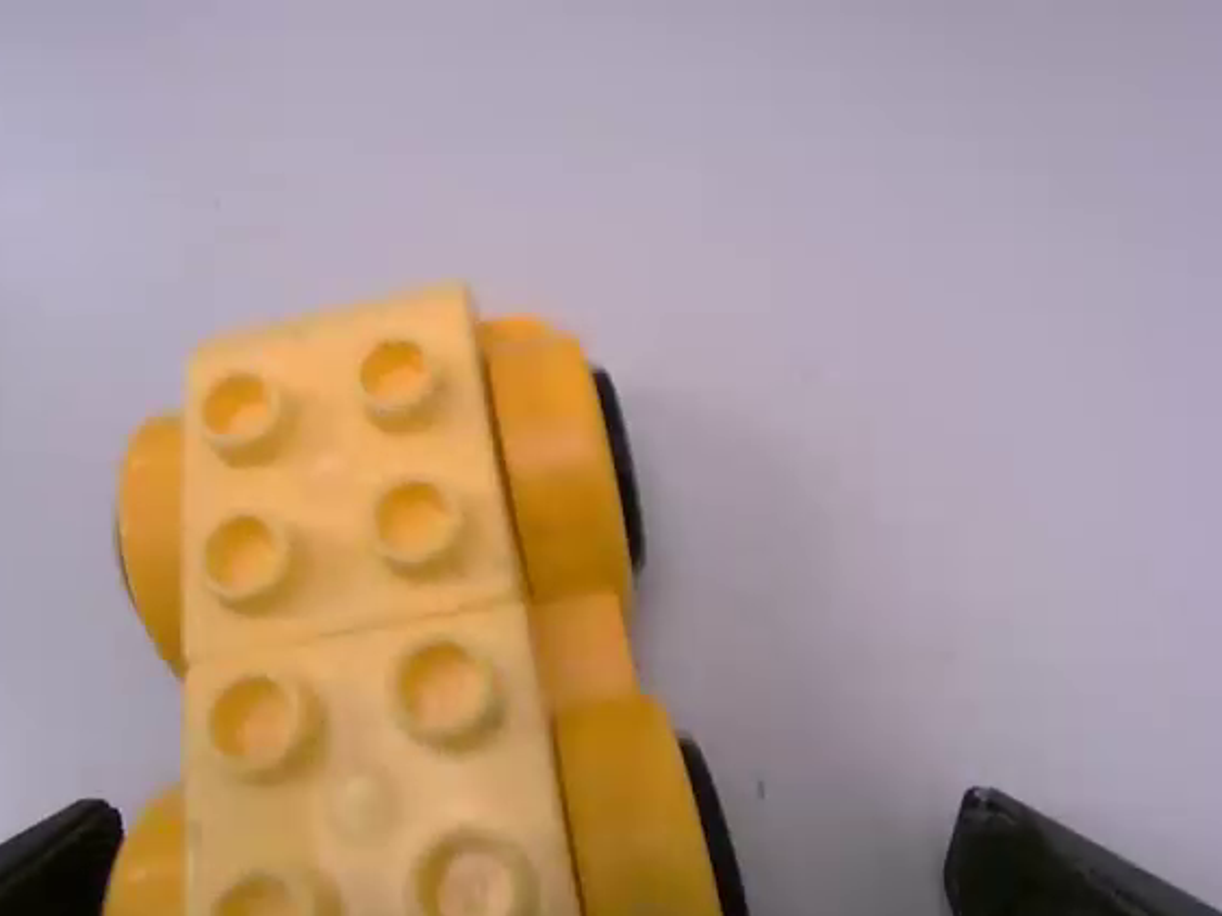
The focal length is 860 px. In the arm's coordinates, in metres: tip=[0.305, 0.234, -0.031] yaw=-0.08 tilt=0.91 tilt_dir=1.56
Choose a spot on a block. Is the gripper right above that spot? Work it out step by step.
Block: pixel (385, 884)
Going straight down, the gripper lands at: (536, 843)
Offset right in the picture ≈ -0.010 m
Offset up in the picture ≈ -0.006 m
Picture right, in the arm's axes = (cos(yaw), sin(yaw)) = (cos(-0.08), sin(-0.08)) = (0.997, -0.080)
Picture up, in the arm's axes = (-sin(yaw), cos(yaw)) = (0.080, 0.997)
Move = offset right × picture right + offset up × picture up = -0.010 × (0.997, -0.080) + (-0.006) × (0.080, 0.997) = (-0.010, -0.005) m
Goal = tip + move = (0.305, 0.234) + (-0.010, -0.005) = (0.295, 0.229) m
Distance to move = √((-0.010)² + (-0.005)²) = 0.011 m
Lined up (within 0.02 m)? 0.011 < 0.02, so yes
